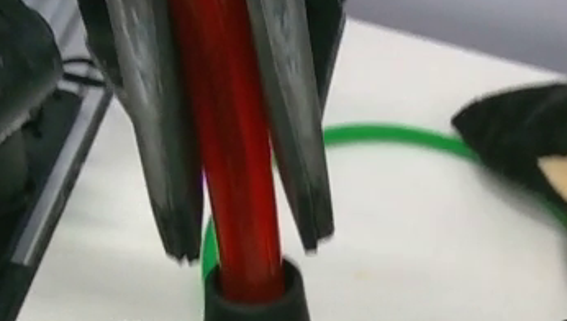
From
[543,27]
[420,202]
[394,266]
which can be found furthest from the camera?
[543,27]

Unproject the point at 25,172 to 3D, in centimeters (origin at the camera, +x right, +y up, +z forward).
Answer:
(-16.3, -1.0, 47.4)

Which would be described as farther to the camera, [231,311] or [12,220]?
[12,220]

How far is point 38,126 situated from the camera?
0.520m

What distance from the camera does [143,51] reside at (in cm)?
10.8

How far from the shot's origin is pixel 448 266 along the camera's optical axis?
0.503 m

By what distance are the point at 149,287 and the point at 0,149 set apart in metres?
0.118

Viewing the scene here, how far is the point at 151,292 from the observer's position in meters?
0.453

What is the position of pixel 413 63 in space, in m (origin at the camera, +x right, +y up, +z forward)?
(0.120, 0.087, 0.650)

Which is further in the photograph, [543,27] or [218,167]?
[543,27]

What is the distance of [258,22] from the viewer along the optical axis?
0.108 m

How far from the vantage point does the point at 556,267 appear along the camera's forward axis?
0.517m

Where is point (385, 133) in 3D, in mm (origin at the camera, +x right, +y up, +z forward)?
(85, 21, 579)

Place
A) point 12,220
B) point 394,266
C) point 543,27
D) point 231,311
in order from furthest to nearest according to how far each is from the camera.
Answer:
point 543,27 → point 394,266 → point 12,220 → point 231,311

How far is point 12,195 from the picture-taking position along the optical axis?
1.513 feet

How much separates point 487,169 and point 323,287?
0.190m

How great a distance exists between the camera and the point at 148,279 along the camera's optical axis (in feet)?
1.506

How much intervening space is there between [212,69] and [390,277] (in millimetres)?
399

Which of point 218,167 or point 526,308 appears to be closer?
point 218,167

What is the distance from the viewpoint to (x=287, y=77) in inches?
4.24

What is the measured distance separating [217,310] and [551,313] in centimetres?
41.6

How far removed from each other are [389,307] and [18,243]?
242mm

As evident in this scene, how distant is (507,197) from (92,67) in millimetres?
336
